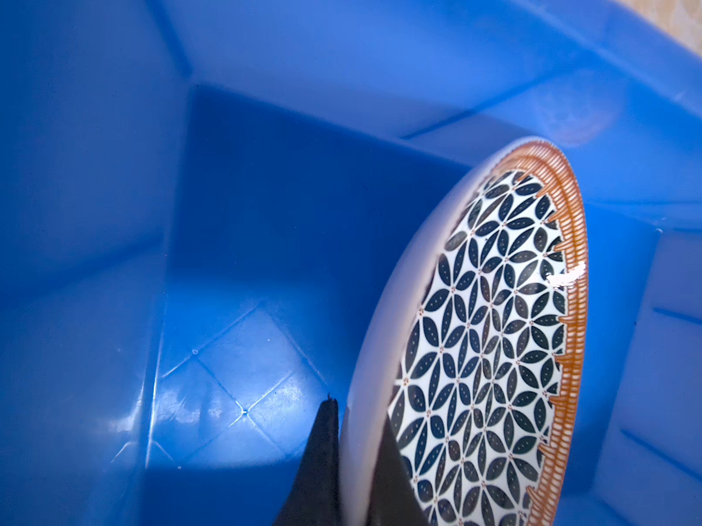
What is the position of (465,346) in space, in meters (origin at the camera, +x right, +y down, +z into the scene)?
(0.060, 0.041, 0.159)

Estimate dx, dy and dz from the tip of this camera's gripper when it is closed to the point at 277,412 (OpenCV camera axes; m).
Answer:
(-0.035, 0.023, 0.055)

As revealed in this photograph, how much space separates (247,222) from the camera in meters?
0.13

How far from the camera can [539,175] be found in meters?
0.14

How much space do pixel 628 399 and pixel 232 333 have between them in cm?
31.0

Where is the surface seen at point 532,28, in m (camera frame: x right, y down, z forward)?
(0.039, -0.047, 0.062)

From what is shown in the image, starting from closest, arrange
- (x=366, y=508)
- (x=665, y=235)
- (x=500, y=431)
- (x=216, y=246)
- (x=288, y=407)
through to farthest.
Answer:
(x=366, y=508) → (x=216, y=246) → (x=288, y=407) → (x=500, y=431) → (x=665, y=235)

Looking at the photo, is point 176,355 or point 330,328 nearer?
point 176,355

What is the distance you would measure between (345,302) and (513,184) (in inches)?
3.79

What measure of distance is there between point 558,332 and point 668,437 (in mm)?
128

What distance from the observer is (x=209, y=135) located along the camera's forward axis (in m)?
0.12

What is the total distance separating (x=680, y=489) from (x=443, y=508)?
19.8cm

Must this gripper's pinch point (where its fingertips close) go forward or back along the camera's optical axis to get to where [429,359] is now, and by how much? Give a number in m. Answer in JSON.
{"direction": "forward", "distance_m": 0.044}

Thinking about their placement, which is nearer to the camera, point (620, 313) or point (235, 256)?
point (235, 256)

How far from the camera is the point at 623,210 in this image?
208 mm

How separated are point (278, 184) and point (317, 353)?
8.1 centimetres

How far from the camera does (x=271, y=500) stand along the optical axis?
0.16 metres

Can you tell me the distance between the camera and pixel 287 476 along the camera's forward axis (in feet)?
0.52

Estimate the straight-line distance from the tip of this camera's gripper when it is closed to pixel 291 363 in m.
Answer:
0.06

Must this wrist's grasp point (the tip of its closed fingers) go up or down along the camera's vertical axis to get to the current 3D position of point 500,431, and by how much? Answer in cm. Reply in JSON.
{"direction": "down", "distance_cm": 4.9}

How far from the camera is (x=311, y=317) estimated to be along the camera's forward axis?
5.86 inches

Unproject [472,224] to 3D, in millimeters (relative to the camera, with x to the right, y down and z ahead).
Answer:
(57, -17, 138)

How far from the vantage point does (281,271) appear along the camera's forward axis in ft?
0.46

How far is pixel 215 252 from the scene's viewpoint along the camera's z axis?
128mm

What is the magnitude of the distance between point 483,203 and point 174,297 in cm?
14.1

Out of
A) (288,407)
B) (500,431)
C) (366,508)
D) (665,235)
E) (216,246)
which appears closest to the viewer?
(366,508)

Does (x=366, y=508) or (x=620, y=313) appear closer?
(x=366, y=508)
